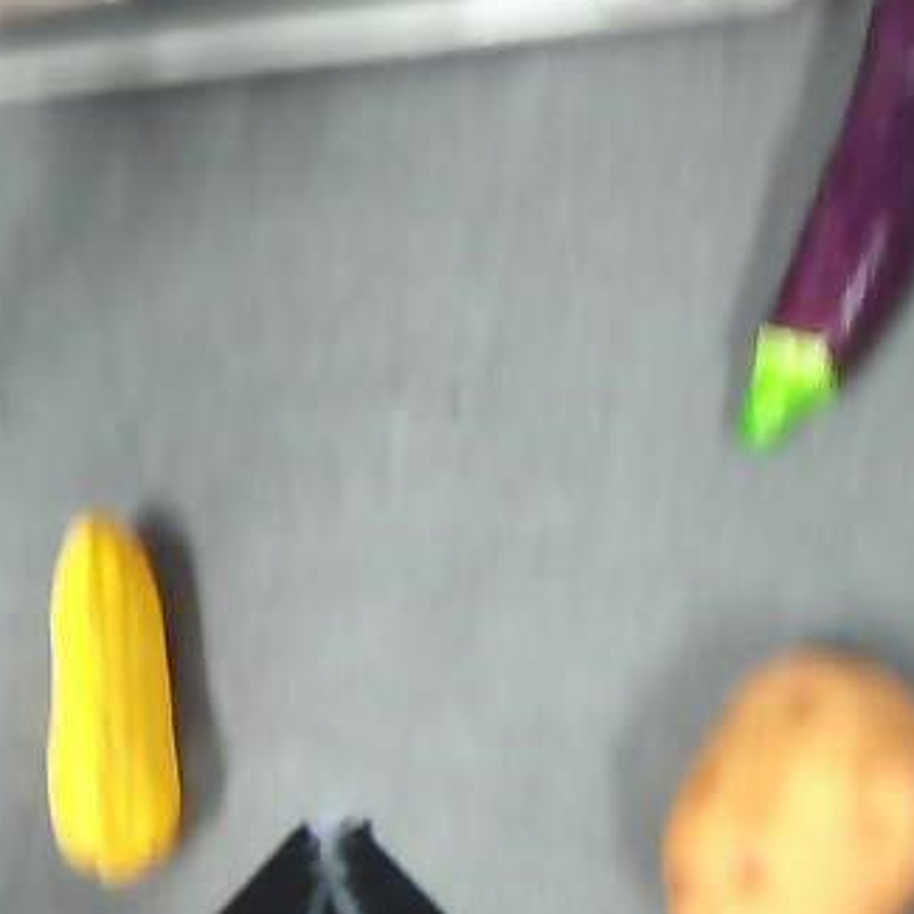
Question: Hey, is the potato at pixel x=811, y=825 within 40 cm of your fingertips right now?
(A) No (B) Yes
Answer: B

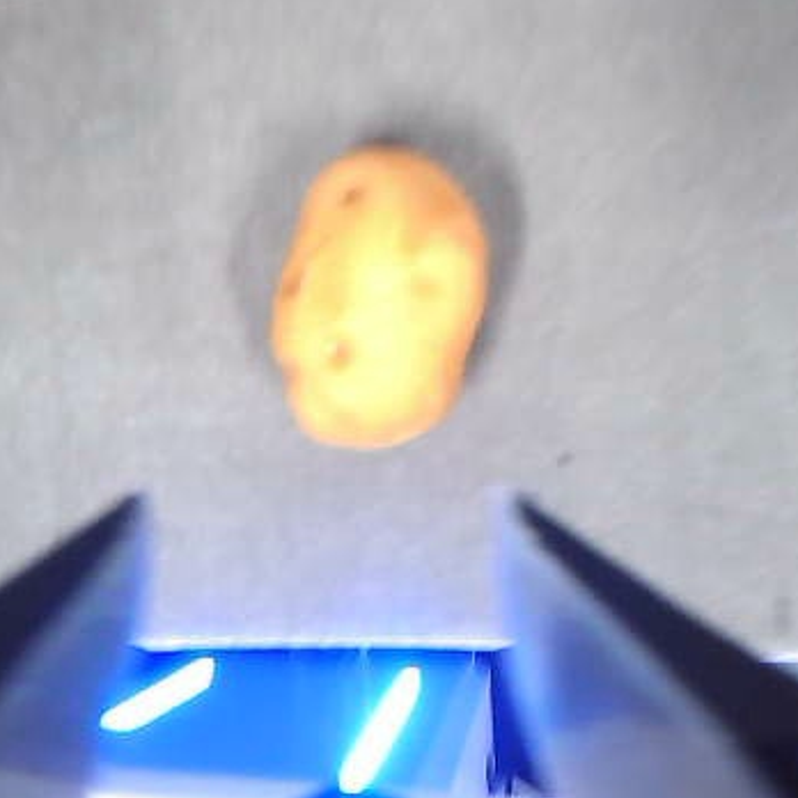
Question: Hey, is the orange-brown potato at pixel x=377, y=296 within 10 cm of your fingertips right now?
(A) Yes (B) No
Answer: B

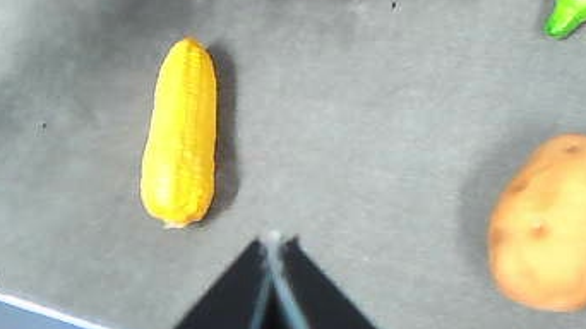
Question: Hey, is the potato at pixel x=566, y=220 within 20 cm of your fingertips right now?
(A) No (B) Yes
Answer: A

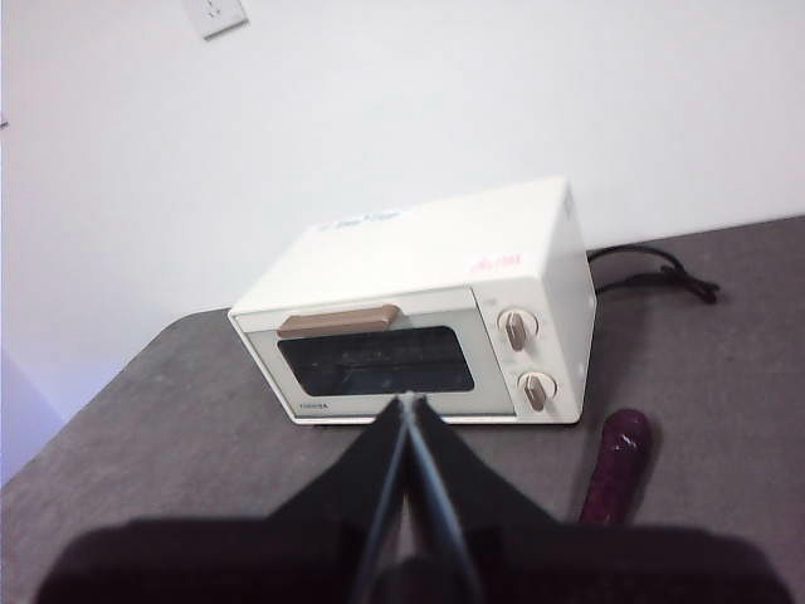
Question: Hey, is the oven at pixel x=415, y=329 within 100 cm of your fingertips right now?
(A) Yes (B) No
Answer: A

